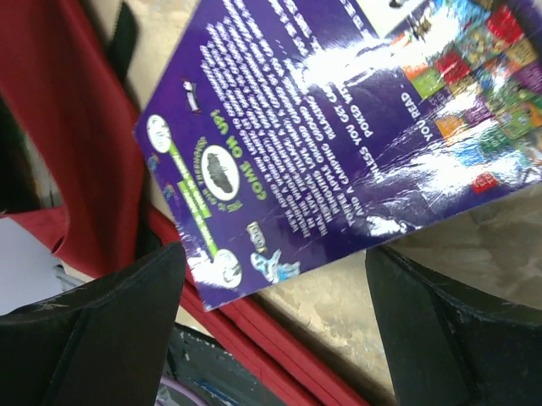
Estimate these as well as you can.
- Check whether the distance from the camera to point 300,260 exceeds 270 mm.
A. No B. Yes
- A
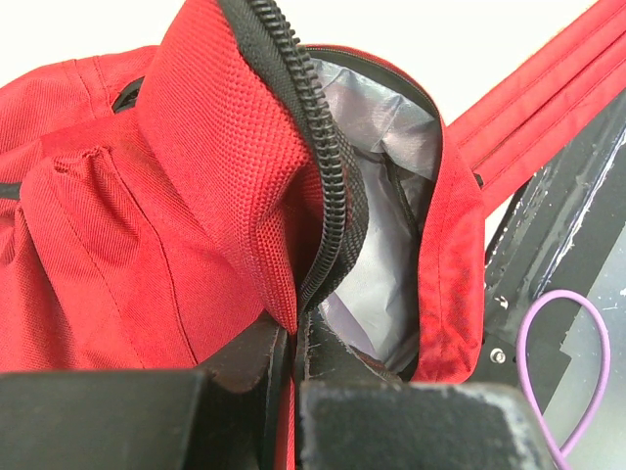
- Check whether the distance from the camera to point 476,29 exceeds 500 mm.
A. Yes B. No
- B
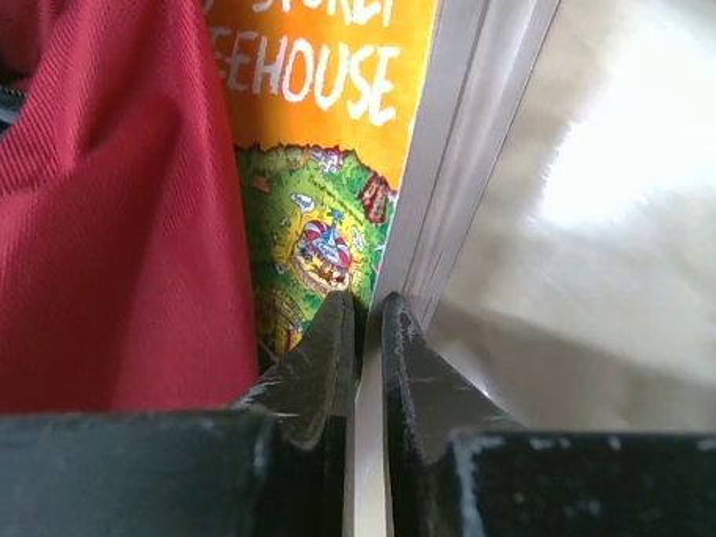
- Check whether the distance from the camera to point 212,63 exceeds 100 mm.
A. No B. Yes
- B
